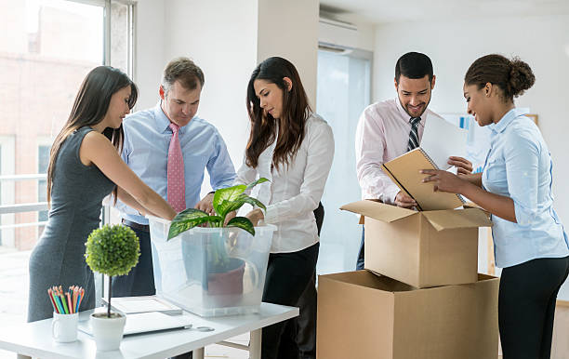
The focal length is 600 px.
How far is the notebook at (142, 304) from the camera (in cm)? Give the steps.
Edge pixels: (112, 308), (181, 308)
Physical span parallel to the image plane ≈ 19.2 cm
Span in the image = 181 - 112 = 69 px
Distance from the camera = focal length × physical span / span in the image = 600 × 19.2 / 69 = 167.0 cm
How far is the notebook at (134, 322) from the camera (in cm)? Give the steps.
Edge pixels: (80, 330), (187, 319)
Physical span parallel to the image plane ≈ 27.3 cm
Span in the image = √((187 - 80)² + (330 - 319)²) = 108 px
Distance from the camera = focal length × physical span / span in the image = 600 × 27.3 / 108 = 151.7 cm
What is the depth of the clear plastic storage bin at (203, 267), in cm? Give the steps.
Edge pixels: (153, 264), (268, 264)
Physical span parallel to the image plane ≈ 30.7 cm
Span in the image = 268 - 153 = 115 px
Distance from the camera = focal length × physical span / span in the image = 600 × 30.7 / 115 = 160.2 cm
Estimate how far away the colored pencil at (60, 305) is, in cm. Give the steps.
Edge pixels: (58, 295), (60, 314)
Physical span parallel to the image plane ≈ 4.2 cm
Span in the image = √((60 - 58)² + (314 - 295)²) = 19 px
Distance from the camera = focal length × physical span / span in the image = 600 × 4.2 / 19 = 132.6 cm
